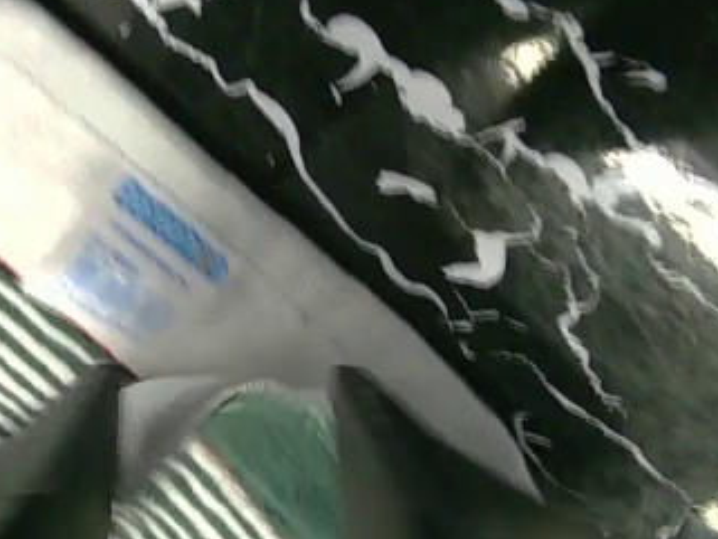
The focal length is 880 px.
- What's the distance from my viewpoint to the small label at x=146, y=240? Round it.
- About 20 cm from the camera.
- Estimate depth: point x=14, y=358. Round it.
- Depth: 26 cm.
- Between point x=318, y=336 and point x=59, y=459, which is nearer the lens?
- The closer one is point x=59, y=459.
- Between point x=392, y=426 and point x=448, y=197, which is nearer the lens?
- Point x=392, y=426 is nearer the lens.
- How far does the camera sit from point x=137, y=537? Round it.
- It's roughly 30 cm from the lens.
